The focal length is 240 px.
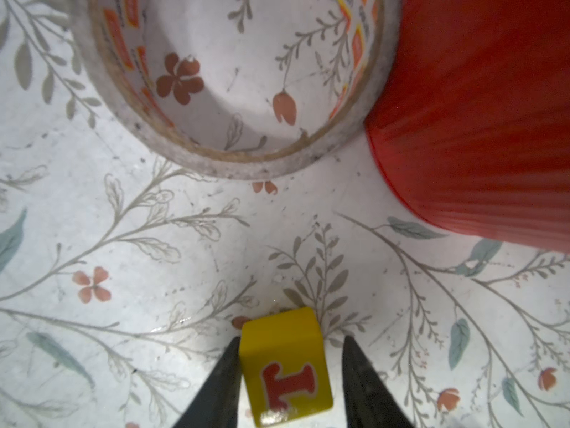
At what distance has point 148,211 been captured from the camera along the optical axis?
0.093 meters

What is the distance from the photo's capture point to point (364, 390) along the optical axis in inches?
2.66

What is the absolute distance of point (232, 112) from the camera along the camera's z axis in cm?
9.2

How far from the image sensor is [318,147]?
7.1cm

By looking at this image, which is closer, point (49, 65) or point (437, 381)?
point (49, 65)

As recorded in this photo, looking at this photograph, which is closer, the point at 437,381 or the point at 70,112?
the point at 70,112

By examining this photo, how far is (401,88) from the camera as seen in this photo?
0.071 m

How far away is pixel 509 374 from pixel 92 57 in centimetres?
20.1

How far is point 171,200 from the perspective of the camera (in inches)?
3.68

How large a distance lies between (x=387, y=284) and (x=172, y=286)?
90 millimetres

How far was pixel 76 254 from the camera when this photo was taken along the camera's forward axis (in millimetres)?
93

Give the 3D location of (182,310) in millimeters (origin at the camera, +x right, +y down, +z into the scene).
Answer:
(-41, 36, 98)

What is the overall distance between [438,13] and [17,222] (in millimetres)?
145

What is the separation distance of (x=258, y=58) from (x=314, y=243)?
7.0cm

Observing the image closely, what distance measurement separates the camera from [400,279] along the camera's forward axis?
10.4 cm

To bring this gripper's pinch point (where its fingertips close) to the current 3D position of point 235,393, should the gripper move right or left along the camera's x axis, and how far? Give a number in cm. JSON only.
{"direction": "left", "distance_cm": 1.9}

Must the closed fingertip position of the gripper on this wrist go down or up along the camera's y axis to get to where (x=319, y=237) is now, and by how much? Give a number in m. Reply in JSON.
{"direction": "up", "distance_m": 0.042}

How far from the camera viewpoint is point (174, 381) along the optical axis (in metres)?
0.100

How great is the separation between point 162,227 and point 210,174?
0.038 m

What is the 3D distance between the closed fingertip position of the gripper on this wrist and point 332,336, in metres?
0.021

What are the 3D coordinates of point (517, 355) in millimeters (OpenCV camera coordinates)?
(113, 64, 113)

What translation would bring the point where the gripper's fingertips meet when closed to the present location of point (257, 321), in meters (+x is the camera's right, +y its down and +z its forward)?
(-0.013, -0.011, 0.003)

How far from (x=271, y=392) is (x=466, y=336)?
0.307ft

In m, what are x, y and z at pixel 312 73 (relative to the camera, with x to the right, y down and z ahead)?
(0.011, -0.051, 0.093)

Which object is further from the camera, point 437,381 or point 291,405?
point 437,381
